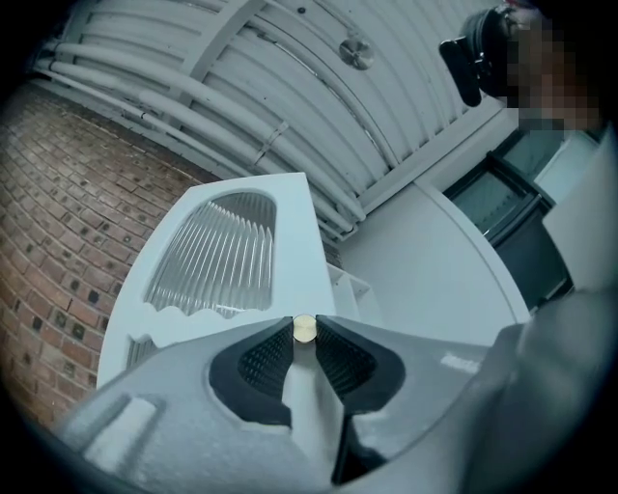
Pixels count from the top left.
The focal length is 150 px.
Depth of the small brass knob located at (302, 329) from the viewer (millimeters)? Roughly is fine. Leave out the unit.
108

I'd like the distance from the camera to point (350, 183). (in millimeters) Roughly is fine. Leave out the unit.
1421

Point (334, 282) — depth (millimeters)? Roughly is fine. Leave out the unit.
706

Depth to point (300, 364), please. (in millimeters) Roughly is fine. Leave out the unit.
105

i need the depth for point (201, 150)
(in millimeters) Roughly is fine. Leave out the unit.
685

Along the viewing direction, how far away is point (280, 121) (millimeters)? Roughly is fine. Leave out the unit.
939

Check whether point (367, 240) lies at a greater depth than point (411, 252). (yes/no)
yes

